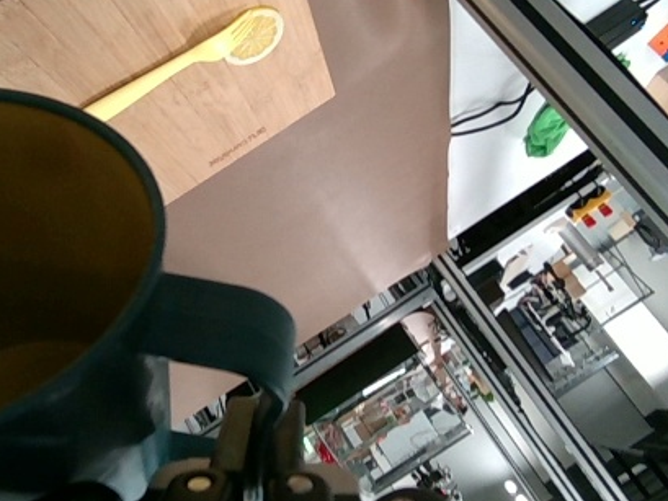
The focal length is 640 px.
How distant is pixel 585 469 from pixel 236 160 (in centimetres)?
125.0

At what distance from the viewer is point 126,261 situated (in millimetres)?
153

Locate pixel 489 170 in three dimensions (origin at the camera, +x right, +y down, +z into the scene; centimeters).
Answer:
(32.4, -16.9, 134.0)

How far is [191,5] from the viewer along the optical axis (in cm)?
44.9

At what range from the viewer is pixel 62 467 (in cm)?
11.1

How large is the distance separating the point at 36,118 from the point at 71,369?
64 millimetres

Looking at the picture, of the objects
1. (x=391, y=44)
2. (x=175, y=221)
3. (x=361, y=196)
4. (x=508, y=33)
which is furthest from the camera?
(x=361, y=196)

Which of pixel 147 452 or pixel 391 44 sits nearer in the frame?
pixel 147 452

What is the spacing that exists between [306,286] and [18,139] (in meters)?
1.15

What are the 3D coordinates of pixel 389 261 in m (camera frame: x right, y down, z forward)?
(0.126, 0.025, 1.479)

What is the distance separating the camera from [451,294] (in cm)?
234.1

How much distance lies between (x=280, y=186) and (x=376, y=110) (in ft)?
0.52

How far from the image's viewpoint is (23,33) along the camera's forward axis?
386mm

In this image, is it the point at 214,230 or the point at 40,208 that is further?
the point at 214,230

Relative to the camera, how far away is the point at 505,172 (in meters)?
1.43

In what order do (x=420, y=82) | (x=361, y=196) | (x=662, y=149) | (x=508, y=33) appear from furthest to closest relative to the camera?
(x=361, y=196) > (x=420, y=82) > (x=508, y=33) > (x=662, y=149)

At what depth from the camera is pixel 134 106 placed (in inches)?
19.90

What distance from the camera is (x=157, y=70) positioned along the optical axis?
0.48m

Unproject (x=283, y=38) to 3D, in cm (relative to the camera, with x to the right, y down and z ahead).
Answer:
(-4.4, -18.5, 54.2)

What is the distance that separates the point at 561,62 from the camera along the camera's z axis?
461 mm

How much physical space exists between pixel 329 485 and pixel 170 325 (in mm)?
43

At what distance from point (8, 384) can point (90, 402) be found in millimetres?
83

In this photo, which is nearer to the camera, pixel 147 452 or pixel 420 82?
pixel 147 452
